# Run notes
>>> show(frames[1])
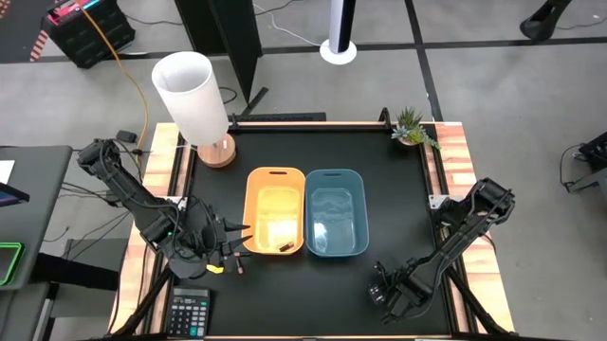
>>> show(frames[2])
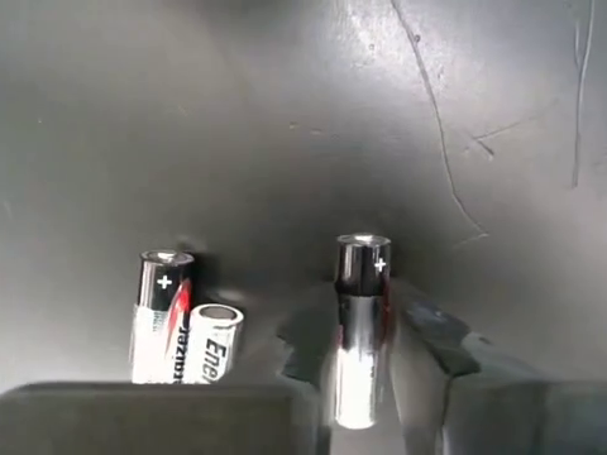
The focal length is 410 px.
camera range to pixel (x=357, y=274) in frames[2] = 9.8 centimetres
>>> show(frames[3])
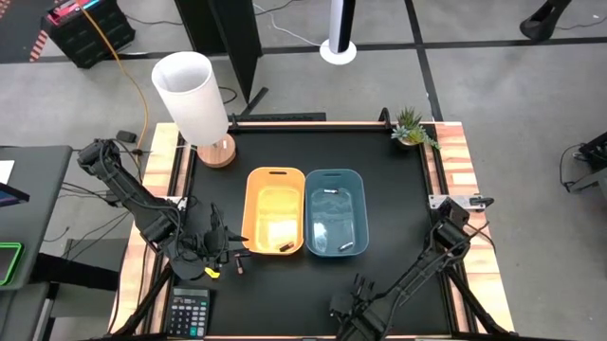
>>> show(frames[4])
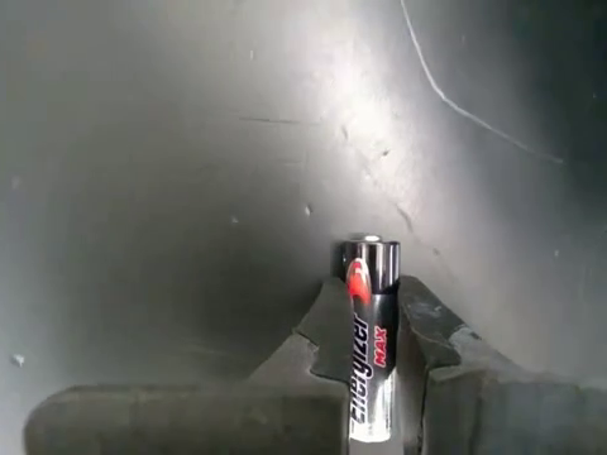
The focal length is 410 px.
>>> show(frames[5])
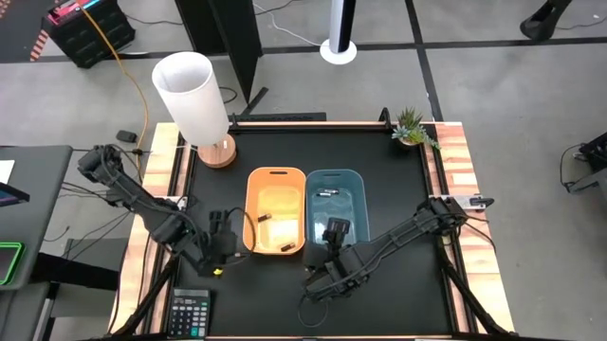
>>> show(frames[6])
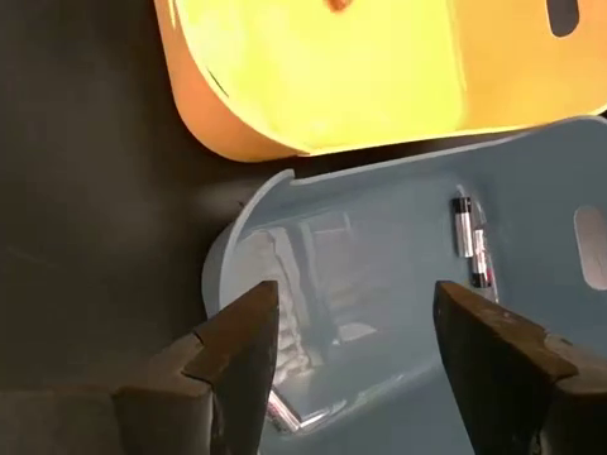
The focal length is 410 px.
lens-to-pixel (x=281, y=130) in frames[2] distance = 9.8 centimetres
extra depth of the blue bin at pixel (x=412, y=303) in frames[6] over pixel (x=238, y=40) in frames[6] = 5.8 centimetres
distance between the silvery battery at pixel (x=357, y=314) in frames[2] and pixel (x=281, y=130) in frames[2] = 4.9 centimetres
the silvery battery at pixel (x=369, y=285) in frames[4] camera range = 9.2 centimetres
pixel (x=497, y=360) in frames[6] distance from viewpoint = 7.3 centimetres
